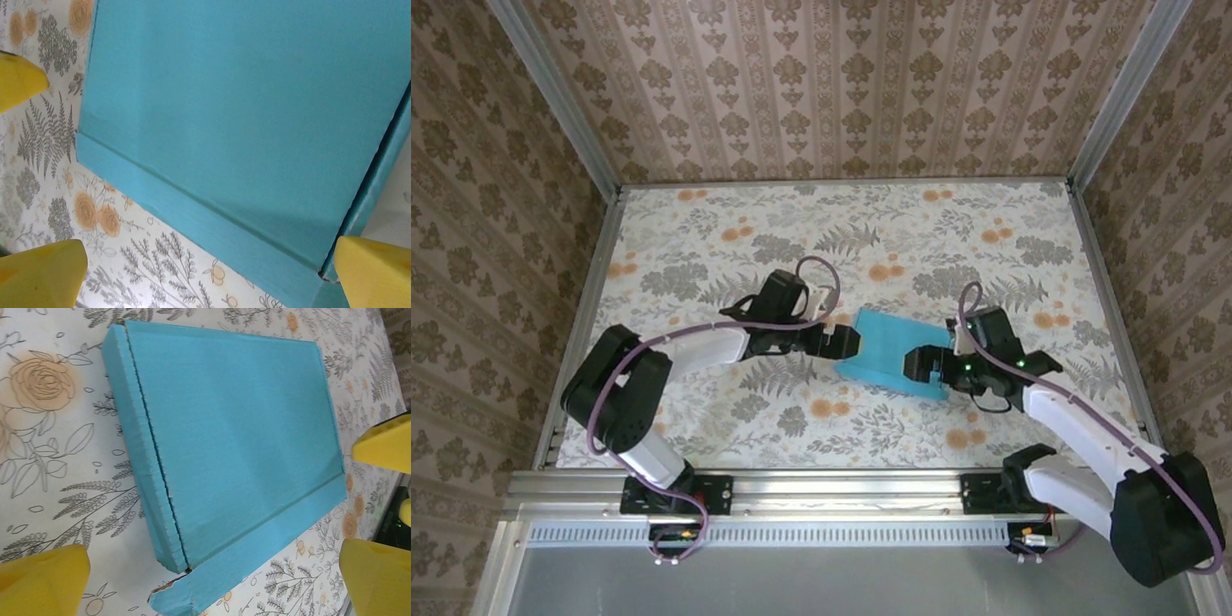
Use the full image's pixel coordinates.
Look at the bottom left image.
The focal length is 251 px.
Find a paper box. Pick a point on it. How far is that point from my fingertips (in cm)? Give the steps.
Where the fingertips would meet: at (212, 553), depth: about 9.4 cm
Paper box: at (231, 430), depth: about 15.8 cm
Forward = object depth - fingertip depth = 15.8 - 9.4 = 6.4 cm
Right of the fingertips: about 1.3 cm
Down from the fingertips: about -5.4 cm
Distance = sqrt(forward^2 + right^2 + down^2) = sqrt(6.4^2 + 1.3^2 + (-5.4)^2) = 8.5 cm
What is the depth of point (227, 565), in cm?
14.4
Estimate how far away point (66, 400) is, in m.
0.128
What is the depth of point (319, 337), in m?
0.300
